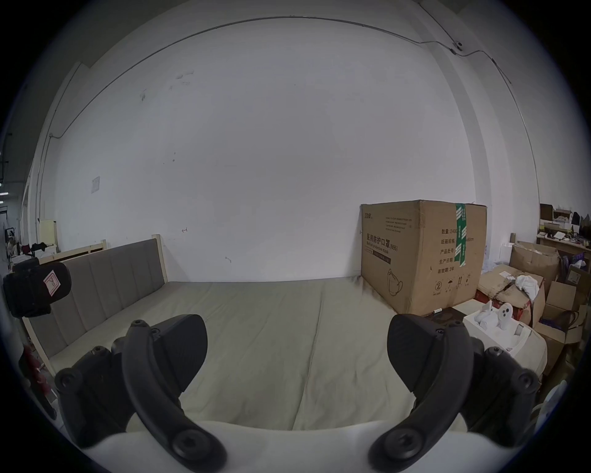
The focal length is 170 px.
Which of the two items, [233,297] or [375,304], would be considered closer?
[375,304]

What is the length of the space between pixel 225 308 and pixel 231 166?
88.9cm

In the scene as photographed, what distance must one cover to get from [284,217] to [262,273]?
416 millimetres

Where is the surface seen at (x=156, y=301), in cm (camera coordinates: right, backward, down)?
(-83.9, -78.7, 39.3)

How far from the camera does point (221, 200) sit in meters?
1.10

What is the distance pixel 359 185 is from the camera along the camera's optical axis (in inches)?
43.42

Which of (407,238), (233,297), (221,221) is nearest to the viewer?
(407,238)

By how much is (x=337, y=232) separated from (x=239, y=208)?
2.212ft

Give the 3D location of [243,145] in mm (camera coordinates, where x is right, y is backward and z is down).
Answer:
(-351, -1057, -624)

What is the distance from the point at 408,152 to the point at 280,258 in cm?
125.4

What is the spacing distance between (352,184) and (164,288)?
1508 mm

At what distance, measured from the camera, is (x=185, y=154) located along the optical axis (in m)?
1.05

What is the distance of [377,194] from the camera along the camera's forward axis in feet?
3.64

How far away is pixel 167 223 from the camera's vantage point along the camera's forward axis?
110.9cm

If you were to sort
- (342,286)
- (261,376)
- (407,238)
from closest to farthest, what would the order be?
(261,376) < (407,238) < (342,286)

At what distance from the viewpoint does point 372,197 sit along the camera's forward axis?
43.87 inches

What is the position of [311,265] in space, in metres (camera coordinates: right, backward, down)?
(0.110, -1.169, 0.194)

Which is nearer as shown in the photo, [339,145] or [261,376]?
[261,376]

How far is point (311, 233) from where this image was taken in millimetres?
1144

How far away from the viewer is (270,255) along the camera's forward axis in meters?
1.16

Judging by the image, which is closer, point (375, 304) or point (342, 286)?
point (375, 304)

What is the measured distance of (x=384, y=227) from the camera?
826 millimetres

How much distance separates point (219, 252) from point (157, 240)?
548 mm
